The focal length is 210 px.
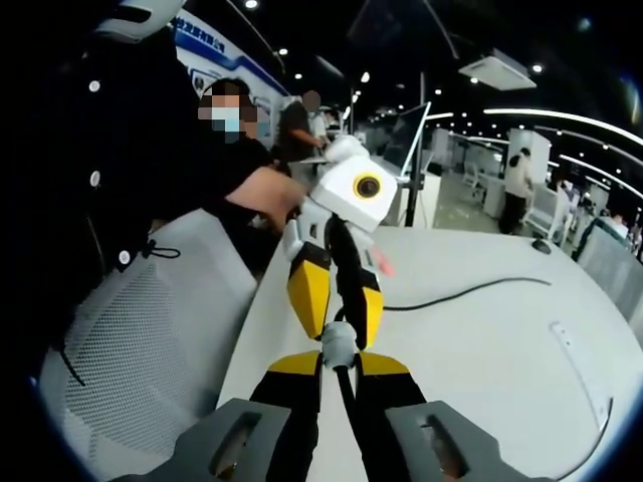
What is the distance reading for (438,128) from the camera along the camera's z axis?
414.5 cm

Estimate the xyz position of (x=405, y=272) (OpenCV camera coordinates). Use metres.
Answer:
(0.155, 0.047, 0.420)

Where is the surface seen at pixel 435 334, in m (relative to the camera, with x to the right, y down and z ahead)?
(0.159, 0.128, 0.276)

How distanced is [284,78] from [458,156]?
4.24 meters

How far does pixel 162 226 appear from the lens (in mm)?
231

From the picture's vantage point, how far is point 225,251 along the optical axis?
0.33 metres

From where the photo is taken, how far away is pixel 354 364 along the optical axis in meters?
0.10

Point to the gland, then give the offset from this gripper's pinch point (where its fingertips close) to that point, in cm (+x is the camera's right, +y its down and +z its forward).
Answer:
(339, 345), offset (0.1, -0.9, -1.7)

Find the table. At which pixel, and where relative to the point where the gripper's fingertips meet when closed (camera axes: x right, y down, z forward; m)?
(462,341), offset (0.198, 0.078, 0.132)

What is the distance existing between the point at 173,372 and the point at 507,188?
155.60 inches

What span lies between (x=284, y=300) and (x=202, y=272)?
0.14 metres

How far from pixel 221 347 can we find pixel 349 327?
236mm

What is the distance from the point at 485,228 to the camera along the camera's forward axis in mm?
2556

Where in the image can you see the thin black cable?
[348, 393]

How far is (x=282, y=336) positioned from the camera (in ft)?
0.91

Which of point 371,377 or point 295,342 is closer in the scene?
point 371,377

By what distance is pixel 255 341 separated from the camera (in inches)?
10.46

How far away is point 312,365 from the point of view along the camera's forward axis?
3.67 inches

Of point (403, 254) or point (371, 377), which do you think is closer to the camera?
point (371, 377)

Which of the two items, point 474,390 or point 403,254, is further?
point 403,254
